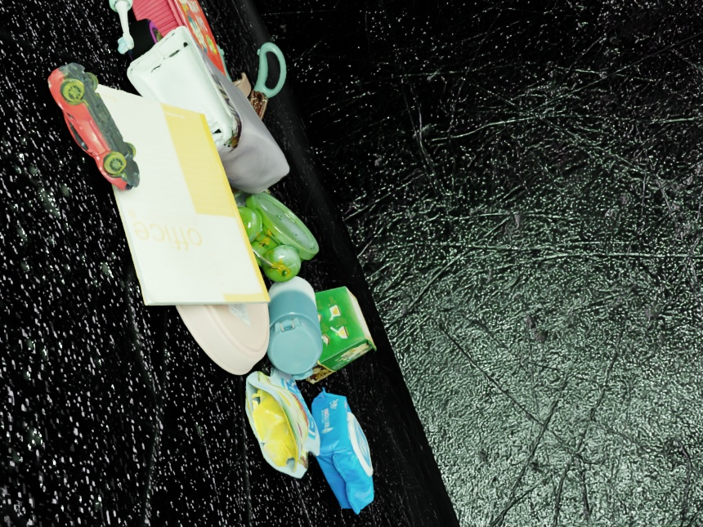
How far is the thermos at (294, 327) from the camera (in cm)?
88.6
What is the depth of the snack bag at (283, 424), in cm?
78.5
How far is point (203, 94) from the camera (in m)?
0.802
